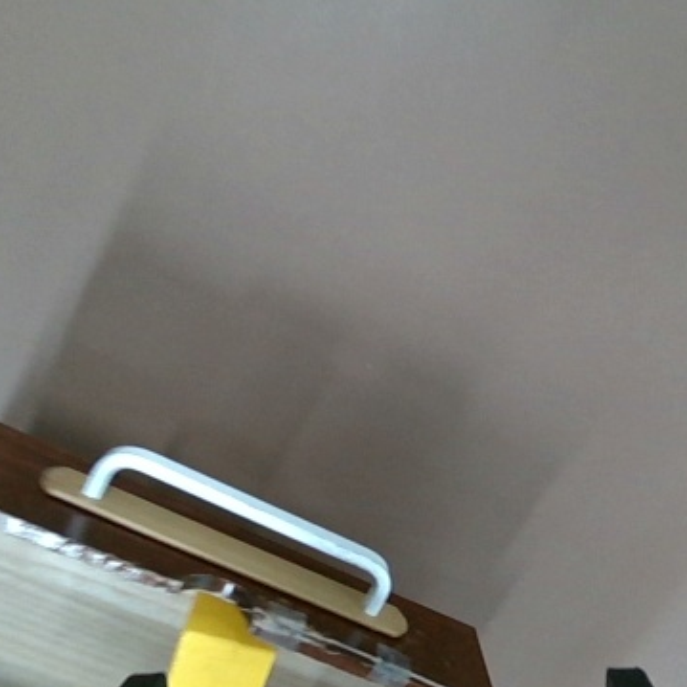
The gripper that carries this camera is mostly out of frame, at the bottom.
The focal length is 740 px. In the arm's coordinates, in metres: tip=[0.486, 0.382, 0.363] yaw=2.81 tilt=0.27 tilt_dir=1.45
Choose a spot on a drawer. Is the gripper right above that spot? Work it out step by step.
Drawer: pixel (71, 620)
Spot straight below the gripper: (384, 303)
Gap right in the picture ≈ -0.183 m
Gap up in the picture ≈ -0.150 m
Picture right, in the arm's axes = (cos(yaw), sin(yaw)) = (cos(2.81), sin(2.81)) = (-0.946, 0.326)
Picture up, in the arm's axes = (-sin(yaw), cos(yaw)) = (-0.326, -0.946)
Move = gap right · picture right + gap up · picture up = -0.183 · (-0.946, 0.326) + (-0.150) · (-0.326, -0.946) = (0.222, 0.082) m
Goal = tip + move = (0.486, 0.382) + (0.222, 0.082) = (0.708, 0.464) m
Distance to move = √(0.222² + 0.082²) = 0.237 m
Lined up (within 0.02 m)? 0.237 ≥ 0.02, so no
